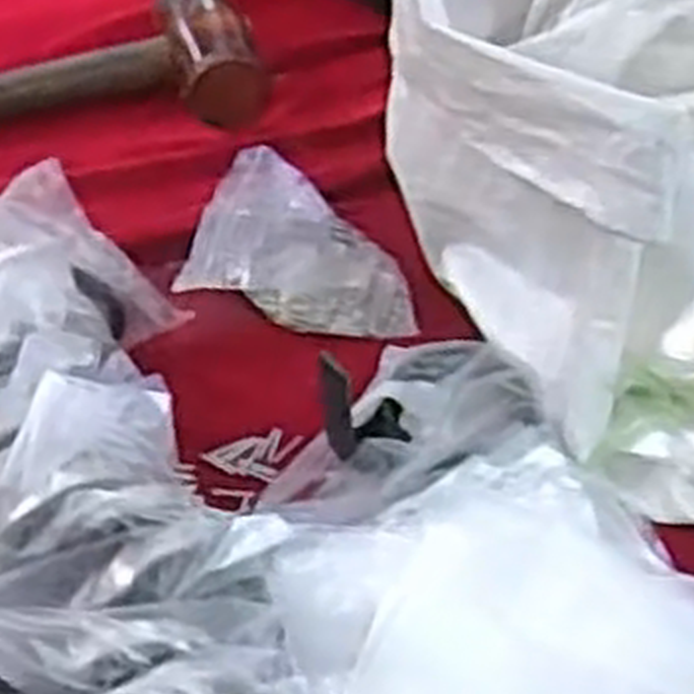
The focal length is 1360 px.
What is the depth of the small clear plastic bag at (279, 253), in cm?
74.3
